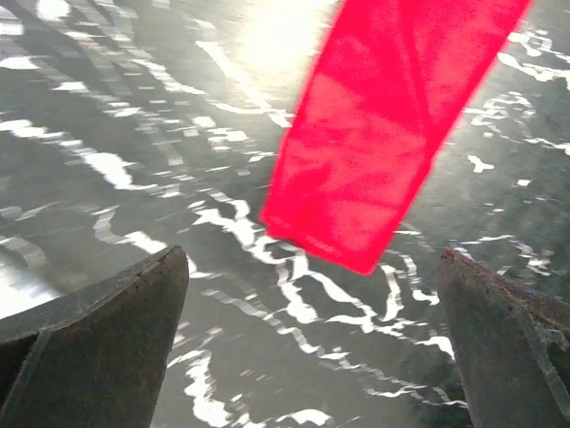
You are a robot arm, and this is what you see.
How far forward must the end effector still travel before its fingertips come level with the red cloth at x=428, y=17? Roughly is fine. 15 cm.
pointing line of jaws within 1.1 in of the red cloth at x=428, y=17 No.
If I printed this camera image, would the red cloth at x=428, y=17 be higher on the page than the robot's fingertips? Yes.
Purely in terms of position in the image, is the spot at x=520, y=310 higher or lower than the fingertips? Lower.
